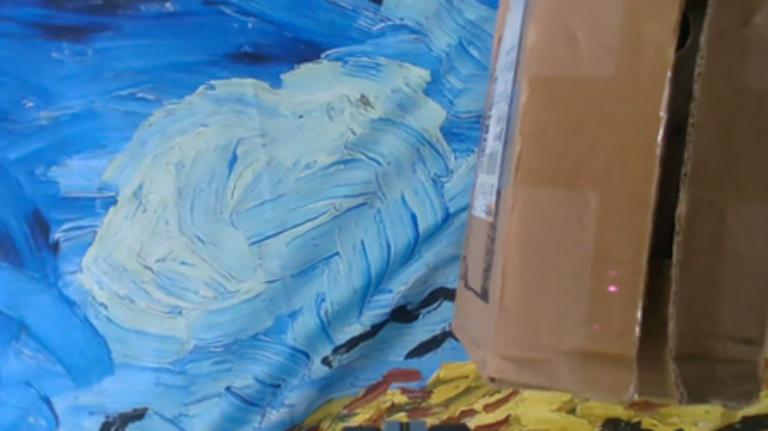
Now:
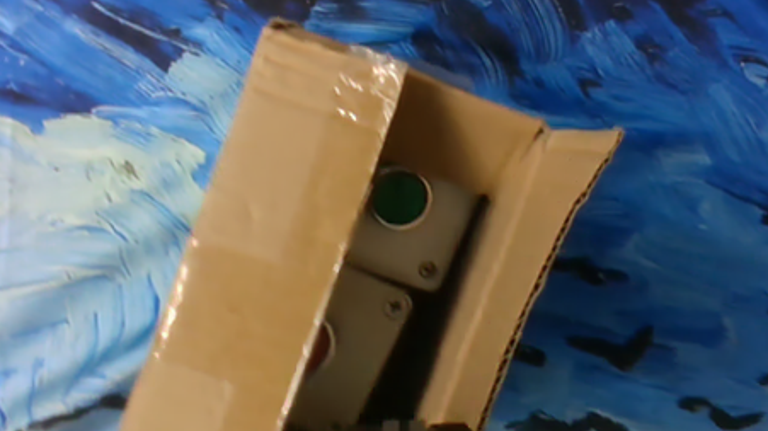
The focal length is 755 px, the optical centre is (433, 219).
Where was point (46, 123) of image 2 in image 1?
[283, 76]
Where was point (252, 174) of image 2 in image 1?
[571, 3]
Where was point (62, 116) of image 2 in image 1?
[296, 67]
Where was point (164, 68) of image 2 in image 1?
[378, 2]
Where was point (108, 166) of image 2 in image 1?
[346, 102]
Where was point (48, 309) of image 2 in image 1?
[319, 244]
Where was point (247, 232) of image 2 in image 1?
[578, 55]
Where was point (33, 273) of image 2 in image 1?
[299, 214]
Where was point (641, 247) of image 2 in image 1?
out of view
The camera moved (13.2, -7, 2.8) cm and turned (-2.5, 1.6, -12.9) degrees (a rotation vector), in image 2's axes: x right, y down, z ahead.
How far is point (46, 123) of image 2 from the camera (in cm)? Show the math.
Same point in image 1: (283, 76)
Lens distortion: small
Corrected for the turn = (283, 76) rotated by (2.5, -1.6, 12.9) degrees = (300, 8)
Disparity in x = 300 - 46 = 254 px
Pixels from centre = 300 - 433 = -133 px
Depth = (focal length × move right - pixels from centre × move ahead) / disparity = (755 × 13.2 - (-133) × 2.8) / 254 = (9966 - (-372.4)) / 254 = 10338.4 / 254 = 40.7 cm
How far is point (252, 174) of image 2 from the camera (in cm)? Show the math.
Same point in image 1: (571, 3)
Lens distortion: small
Corrected for the turn = (571, 3) rotated by (2.5, -1.6, 12.9) degrees = (600, 3)
Disparity in x = 600 - 252 = 348 px
Pixels from centre = 600 - 433 = 167 px
Depth = (focal length × move right - pixels from centre × move ahead) / disparity = (755 × 13.2 - 167 × 2.8) / 348 = (9966 - 467.6) / 348 = 9498.4 / 348 = 27.3 cm
